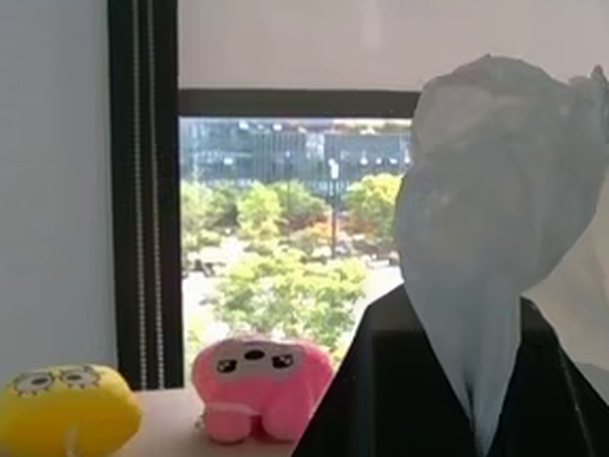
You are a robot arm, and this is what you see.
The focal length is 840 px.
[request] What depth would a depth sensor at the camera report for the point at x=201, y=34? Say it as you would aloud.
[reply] thirty-four inches
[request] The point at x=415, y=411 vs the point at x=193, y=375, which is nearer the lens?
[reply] the point at x=415, y=411
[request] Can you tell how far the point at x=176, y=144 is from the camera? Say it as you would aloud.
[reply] thirty-five inches
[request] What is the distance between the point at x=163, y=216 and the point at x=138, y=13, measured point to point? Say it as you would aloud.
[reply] eight inches
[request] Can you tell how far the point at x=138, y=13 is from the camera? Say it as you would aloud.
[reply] thirty-three inches
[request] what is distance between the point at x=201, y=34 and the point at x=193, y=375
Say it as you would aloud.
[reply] sixteen inches
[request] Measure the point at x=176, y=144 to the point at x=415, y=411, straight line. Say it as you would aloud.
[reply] thirty-three inches
